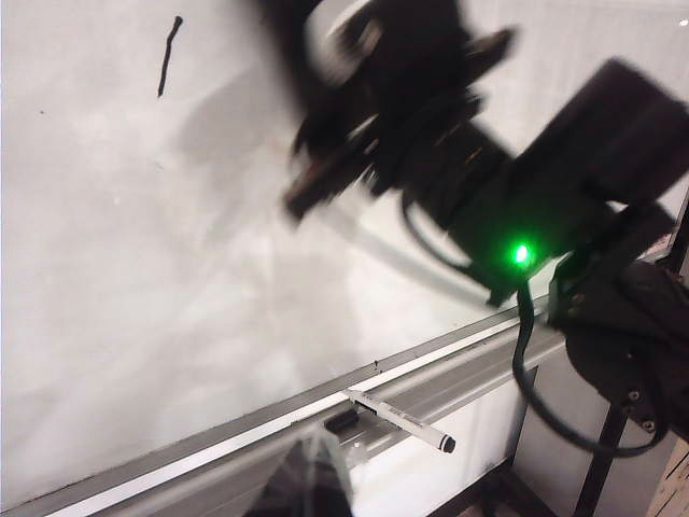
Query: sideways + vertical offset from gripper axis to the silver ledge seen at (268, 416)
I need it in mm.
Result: left by 73 mm and down by 269 mm
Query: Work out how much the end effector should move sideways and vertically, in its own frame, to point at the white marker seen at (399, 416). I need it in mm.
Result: right by 52 mm and down by 285 mm
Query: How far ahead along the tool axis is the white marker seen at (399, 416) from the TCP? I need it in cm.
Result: 27.9 cm
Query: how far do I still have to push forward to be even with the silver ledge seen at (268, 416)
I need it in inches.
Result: 10.4 in
